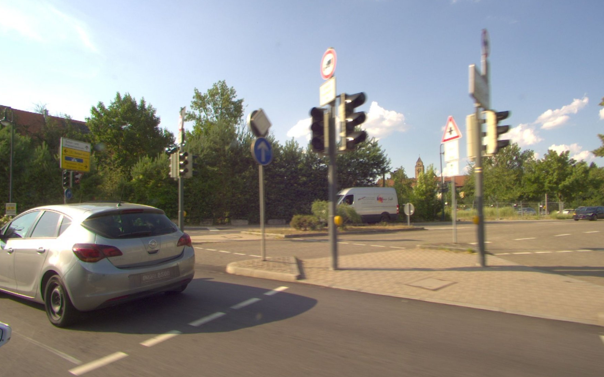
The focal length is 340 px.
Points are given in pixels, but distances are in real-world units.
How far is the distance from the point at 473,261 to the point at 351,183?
1952 centimetres

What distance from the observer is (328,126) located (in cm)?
739

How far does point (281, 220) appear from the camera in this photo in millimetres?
24914

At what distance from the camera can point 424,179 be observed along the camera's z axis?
99.0ft

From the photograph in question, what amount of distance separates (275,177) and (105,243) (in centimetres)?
2103

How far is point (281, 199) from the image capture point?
983 inches

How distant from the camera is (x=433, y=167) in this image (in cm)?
2965

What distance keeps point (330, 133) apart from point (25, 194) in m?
24.2

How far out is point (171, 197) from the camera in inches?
904

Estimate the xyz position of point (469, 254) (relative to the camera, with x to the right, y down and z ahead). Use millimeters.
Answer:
(4561, 1730, 9019)

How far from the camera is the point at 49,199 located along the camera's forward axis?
22.4 metres

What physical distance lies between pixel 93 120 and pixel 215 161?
21756 mm

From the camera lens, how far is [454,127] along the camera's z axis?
10.2 m

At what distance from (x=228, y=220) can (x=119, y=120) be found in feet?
71.6

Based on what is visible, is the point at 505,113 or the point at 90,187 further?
the point at 90,187

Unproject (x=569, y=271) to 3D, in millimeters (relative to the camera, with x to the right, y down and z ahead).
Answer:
(5603, 1661, 6877)

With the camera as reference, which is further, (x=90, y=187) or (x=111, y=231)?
(x=90, y=187)

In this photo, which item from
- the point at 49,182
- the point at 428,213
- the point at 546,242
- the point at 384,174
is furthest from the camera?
the point at 428,213

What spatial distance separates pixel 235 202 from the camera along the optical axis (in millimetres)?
23861

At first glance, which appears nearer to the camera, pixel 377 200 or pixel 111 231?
pixel 111 231

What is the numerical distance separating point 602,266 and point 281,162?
774 inches

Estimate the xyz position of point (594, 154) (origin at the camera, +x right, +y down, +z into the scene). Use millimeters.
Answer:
(15473, -1762, 17491)

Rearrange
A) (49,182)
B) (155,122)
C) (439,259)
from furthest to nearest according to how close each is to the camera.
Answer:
(155,122)
(49,182)
(439,259)
